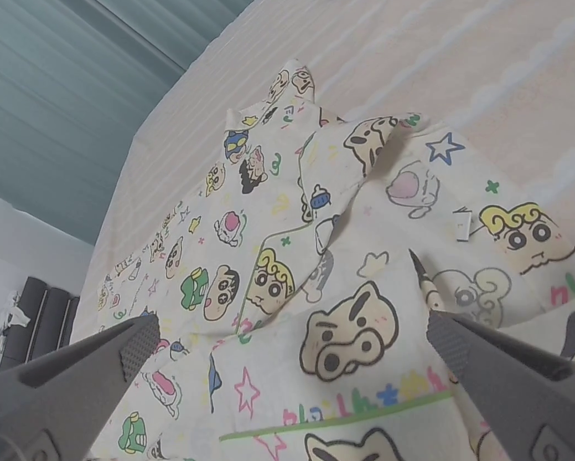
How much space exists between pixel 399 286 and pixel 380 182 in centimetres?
9.1

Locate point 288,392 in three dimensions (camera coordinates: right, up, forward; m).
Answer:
(0.000, -0.079, 0.134)

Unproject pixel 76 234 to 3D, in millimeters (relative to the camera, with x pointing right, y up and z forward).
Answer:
(-1717, -93, 2028)

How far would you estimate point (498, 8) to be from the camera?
0.163 meters

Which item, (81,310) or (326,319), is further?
(81,310)

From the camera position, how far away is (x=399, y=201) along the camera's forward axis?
0.173m

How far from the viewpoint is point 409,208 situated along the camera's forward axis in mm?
168

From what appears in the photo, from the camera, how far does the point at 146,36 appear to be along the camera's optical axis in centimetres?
115.2

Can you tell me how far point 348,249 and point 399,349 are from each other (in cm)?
9.4

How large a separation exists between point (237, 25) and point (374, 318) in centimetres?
107.8

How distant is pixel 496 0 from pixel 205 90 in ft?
2.229

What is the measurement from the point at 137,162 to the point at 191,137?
0.435 m

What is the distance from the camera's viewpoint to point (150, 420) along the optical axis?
0.236m

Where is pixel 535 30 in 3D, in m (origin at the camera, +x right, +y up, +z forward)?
(0.188, 0.138, 0.136)

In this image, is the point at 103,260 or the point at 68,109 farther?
the point at 68,109

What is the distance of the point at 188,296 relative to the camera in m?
0.306

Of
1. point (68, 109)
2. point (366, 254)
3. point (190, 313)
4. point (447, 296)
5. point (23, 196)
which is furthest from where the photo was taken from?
point (23, 196)

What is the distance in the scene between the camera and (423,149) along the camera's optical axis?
18.0 cm

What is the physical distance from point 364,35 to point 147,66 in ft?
4.788

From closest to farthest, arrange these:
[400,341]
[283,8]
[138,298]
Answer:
[400,341], [138,298], [283,8]

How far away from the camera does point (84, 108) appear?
4.503ft

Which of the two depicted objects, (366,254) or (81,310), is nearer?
(366,254)

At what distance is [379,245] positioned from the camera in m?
0.179
